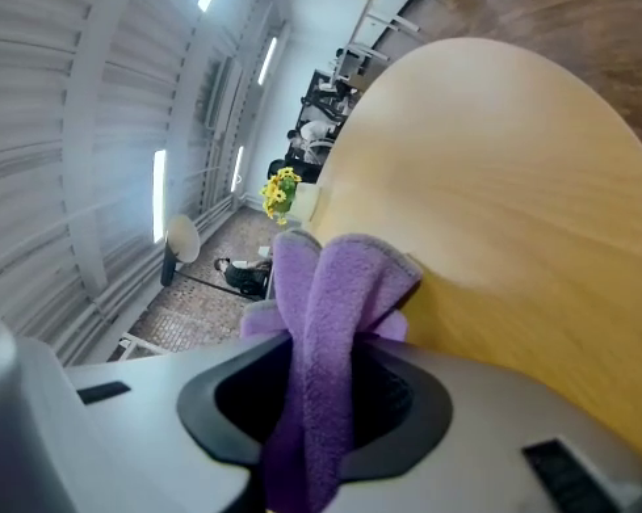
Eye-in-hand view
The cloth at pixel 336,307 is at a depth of 3 in.
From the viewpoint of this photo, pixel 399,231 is 6 in away.
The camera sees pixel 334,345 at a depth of 3 in.
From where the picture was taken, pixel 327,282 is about 4 in away.
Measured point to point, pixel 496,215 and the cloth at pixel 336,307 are 4 in apart.
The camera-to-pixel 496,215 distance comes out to 3 in.
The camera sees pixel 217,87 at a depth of 103 in.
